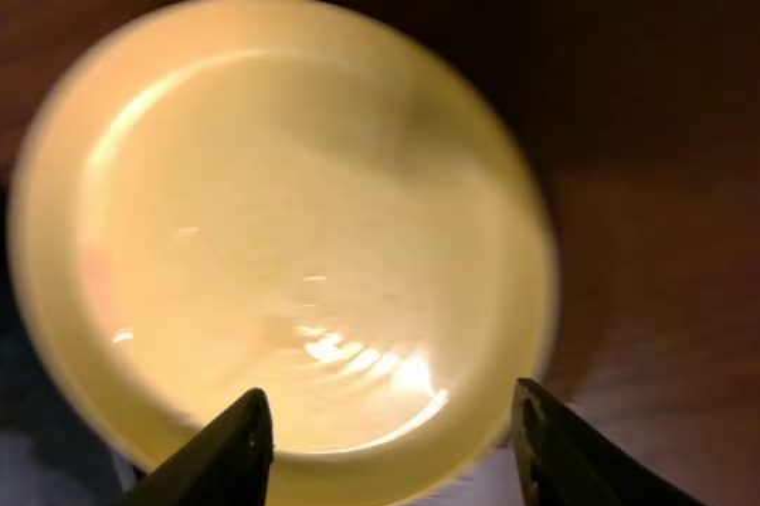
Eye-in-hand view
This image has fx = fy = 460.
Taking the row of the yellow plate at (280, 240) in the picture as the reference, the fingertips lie below it.
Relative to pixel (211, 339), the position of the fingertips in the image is lower.
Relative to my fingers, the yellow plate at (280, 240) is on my left.
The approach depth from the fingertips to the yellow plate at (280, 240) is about 3.3in.
